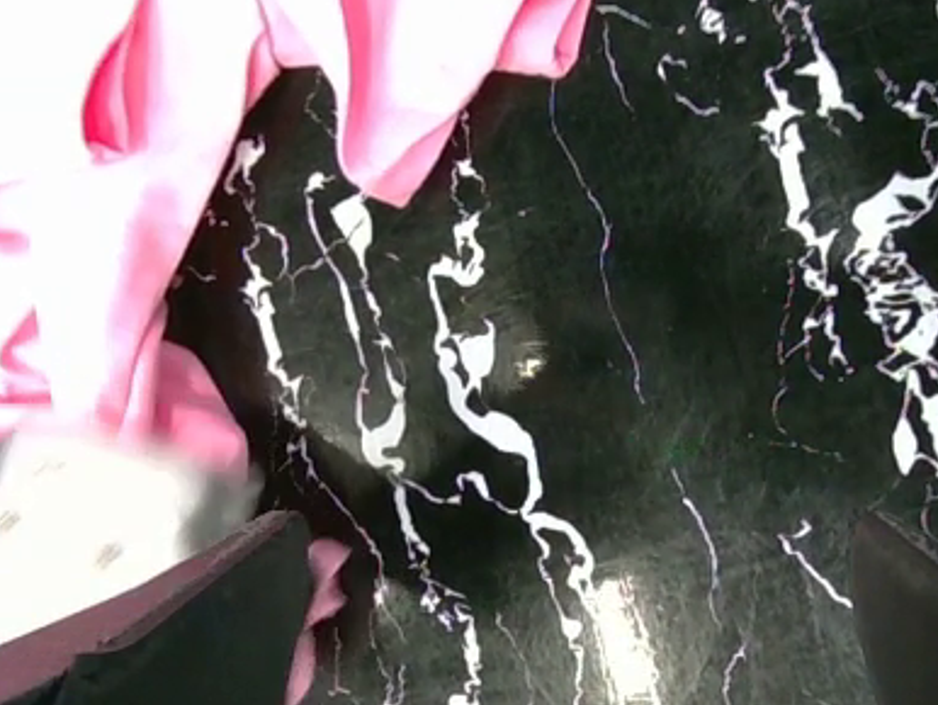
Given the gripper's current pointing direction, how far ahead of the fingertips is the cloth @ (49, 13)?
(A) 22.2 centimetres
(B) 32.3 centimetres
A
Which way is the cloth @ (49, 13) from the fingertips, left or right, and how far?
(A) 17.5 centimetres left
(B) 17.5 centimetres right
A
